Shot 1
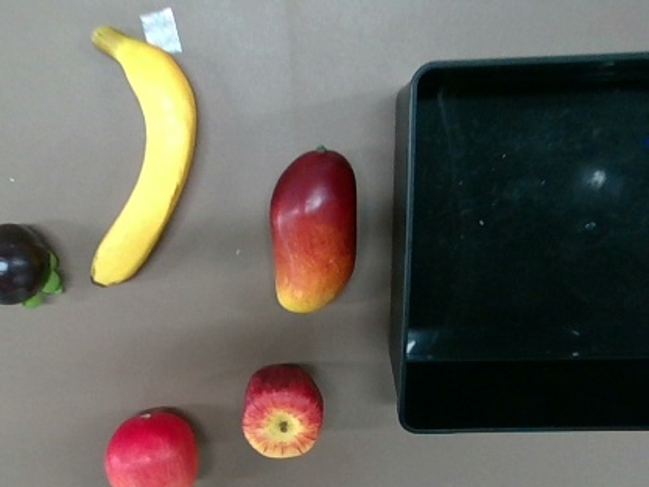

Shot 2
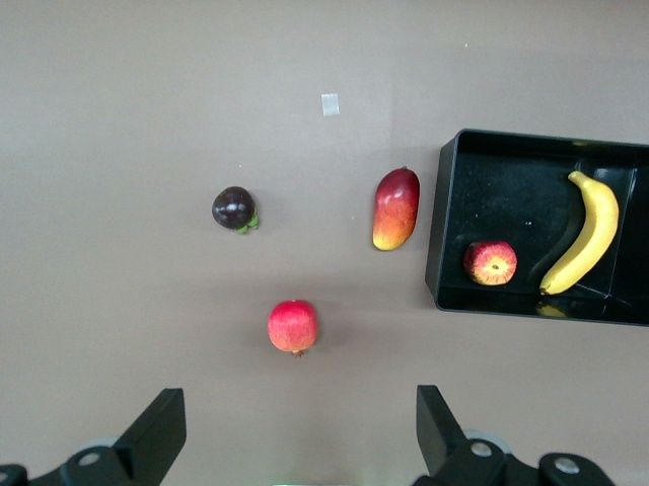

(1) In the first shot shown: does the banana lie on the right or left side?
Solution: Left
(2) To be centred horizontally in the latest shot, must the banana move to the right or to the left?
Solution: Left
